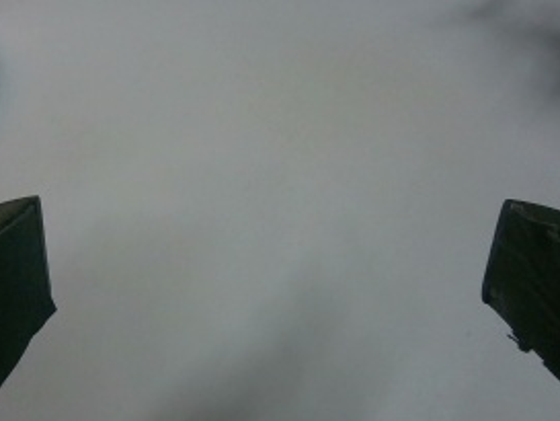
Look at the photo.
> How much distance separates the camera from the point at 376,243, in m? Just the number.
0.205
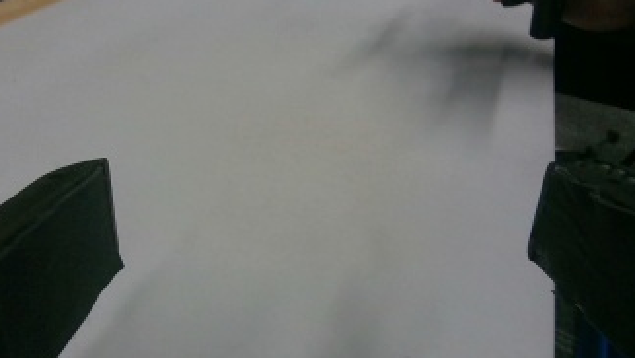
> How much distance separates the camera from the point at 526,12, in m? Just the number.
0.502
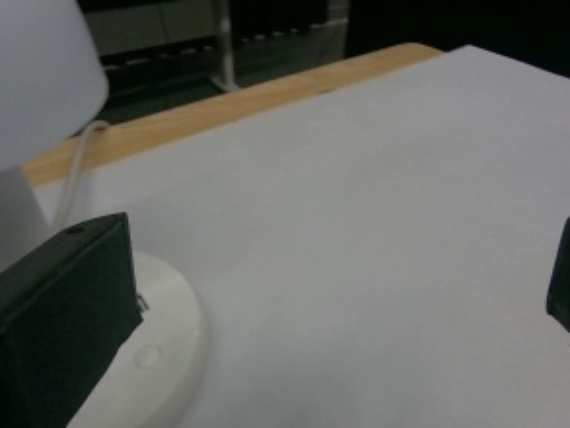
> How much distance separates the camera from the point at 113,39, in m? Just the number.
1.621
